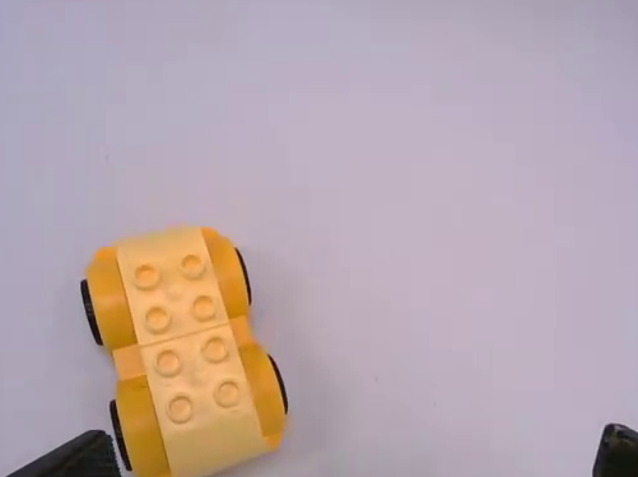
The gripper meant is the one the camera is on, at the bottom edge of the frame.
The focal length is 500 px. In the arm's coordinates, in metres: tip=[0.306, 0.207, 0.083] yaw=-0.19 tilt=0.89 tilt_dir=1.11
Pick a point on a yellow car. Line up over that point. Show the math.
Yellow car: pixel (191, 356)
Spot straight below the gripper: (264, 471)
Offset right in the image ≈ -0.033 m
Offset up in the image ≈ 0.035 m
Image right, in the arm's axes = (cos(yaw), sin(yaw)) = (cos(-0.19), sin(-0.19)) = (0.982, -0.189)
Image up, in the arm's axes = (-sin(yaw), cos(yaw)) = (0.189, 0.982)
Move = offset right × image right + offset up × image up = -0.033 × (0.982, -0.189) + 0.035 × (0.189, 0.982) = (-0.026, 0.041) m
New position = tip + move = (0.306, 0.207) + (-0.026, 0.041) = (0.280, 0.248) m
Length of the move = √((-0.026)² + 0.041²) = 0.049 m
Already lined up (within 0.02 m)? 0.049 ≥ 0.02, so no
